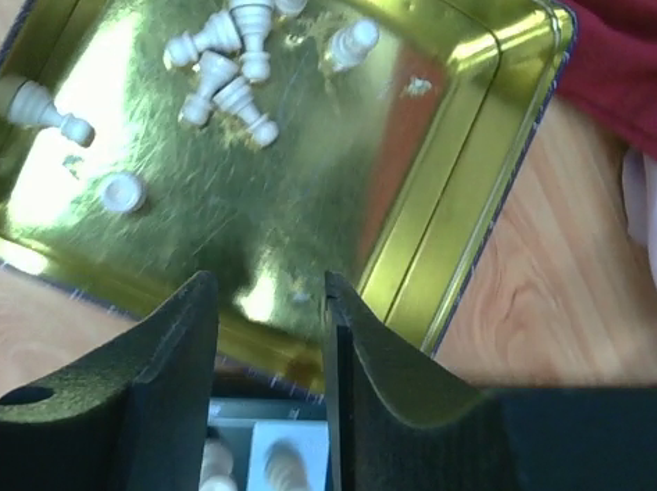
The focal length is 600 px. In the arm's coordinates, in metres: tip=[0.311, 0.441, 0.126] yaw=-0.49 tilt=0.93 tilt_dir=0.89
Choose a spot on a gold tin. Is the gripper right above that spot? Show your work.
Gold tin: at (366, 200)
Spot straight below the gripper: (221, 263)
Error right in the image ≈ 0.061 m
Error up in the image ≈ 0.026 m
Image right, in the arm's axes = (cos(yaw), sin(yaw)) = (cos(-0.49), sin(-0.49)) = (0.882, -0.471)
Image up, in the arm's axes = (-sin(yaw), cos(yaw)) = (0.471, 0.882)
Move = error right · image right + error up · image up = 0.061 · (0.882, -0.471) + 0.026 · (0.471, 0.882) = (0.066, -0.006) m
Target = tip + move = (0.311, 0.441) + (0.066, -0.006) = (0.377, 0.435) m
Distance to move = √(0.066² + (-0.006)²) = 0.066 m
Lined up (within 0.02 m)? 0.066 ≥ 0.02, so no
